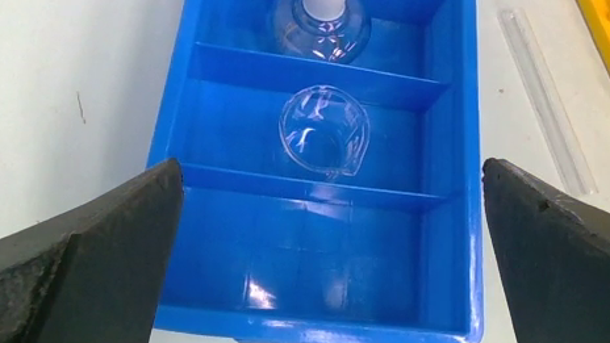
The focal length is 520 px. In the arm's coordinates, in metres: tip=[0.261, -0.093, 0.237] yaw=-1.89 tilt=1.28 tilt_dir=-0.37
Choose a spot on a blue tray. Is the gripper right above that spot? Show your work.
Blue tray: at (364, 262)
Spot straight below the gripper: (278, 263)
Offset right in the image ≈ 0.061 m
Offset up in the image ≈ 0.002 m
Image right, in the arm's axes = (cos(yaw), sin(yaw)) = (cos(-1.89), sin(-1.89)) = (-0.314, -0.949)
Image up, in the arm's axes = (-sin(yaw), cos(yaw)) = (0.949, -0.314)
Move = offset right · image right + offset up · image up = 0.061 · (-0.314, -0.949) + 0.002 · (0.949, -0.314) = (-0.017, -0.059) m
Target = tip + move = (0.261, -0.093) + (-0.017, -0.059) = (0.244, -0.152) m
Length of the move = √((-0.017)² + (-0.059)²) = 0.061 m
Lined up (within 0.02 m)? 0.061 ≥ 0.02, so no
